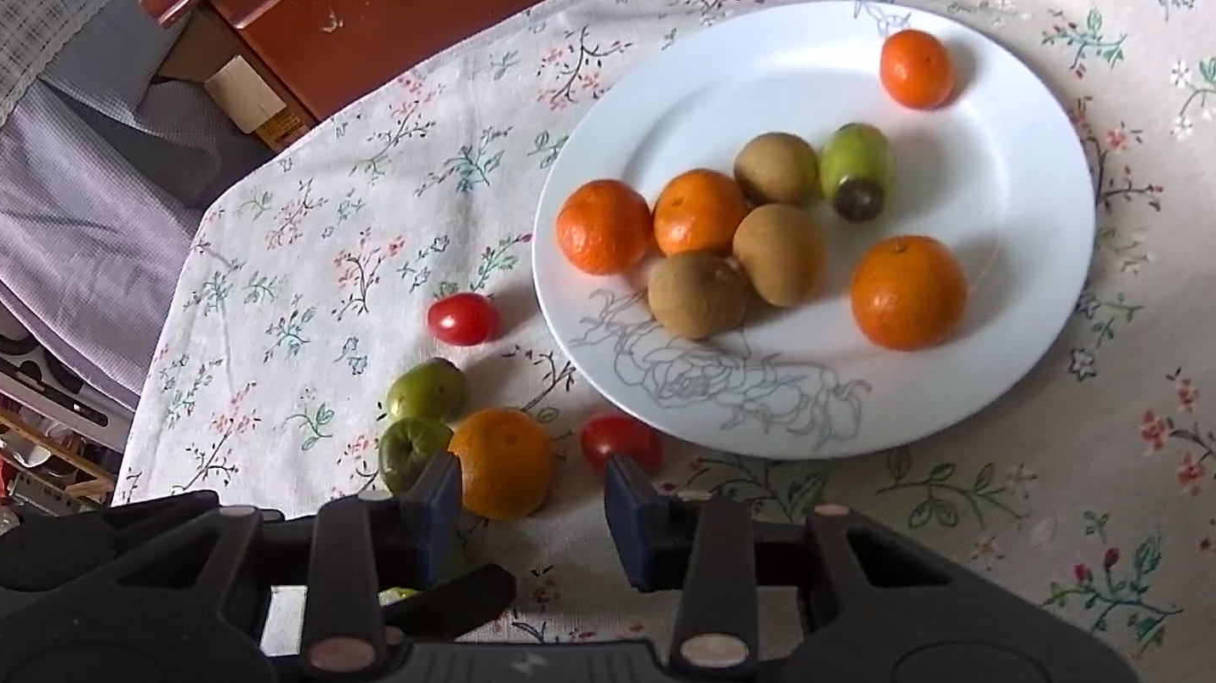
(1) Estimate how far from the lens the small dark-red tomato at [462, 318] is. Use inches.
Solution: Roughly 9 inches.
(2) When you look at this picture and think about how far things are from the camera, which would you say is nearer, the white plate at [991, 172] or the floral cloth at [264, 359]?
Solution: The white plate.
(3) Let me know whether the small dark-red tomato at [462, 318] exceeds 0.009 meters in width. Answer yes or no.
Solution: Yes.
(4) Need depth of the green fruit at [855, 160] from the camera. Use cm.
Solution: Roughly 17 centimeters.
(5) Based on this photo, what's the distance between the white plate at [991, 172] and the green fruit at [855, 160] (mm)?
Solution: Roughly 56 millimeters.
